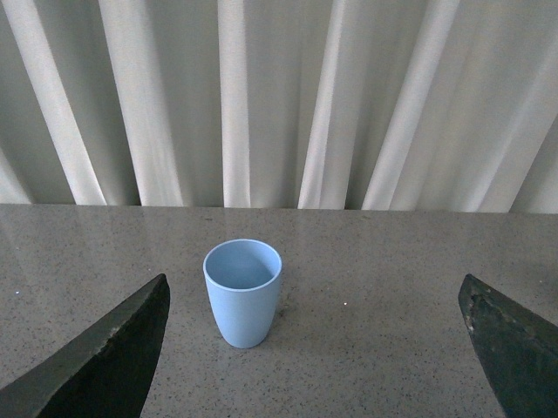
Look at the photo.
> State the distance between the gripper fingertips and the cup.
8.9 inches
